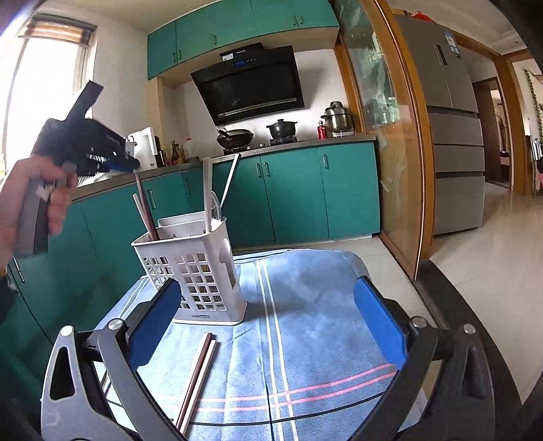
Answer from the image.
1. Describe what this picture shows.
A kitchen with green cabinets and cookware on the counter is seen behind a cloth-covered table holding a white utensil caddy and some sticks, with black gripper jaws in the foreground and a hand holding a black device at the left.
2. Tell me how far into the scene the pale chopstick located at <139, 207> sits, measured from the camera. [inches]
12.2in.
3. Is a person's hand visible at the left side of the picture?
Yes, holding a black device.
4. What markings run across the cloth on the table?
The cloth has thin stripes, including pink, white and dark lines.
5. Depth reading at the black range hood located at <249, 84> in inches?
61.2in.
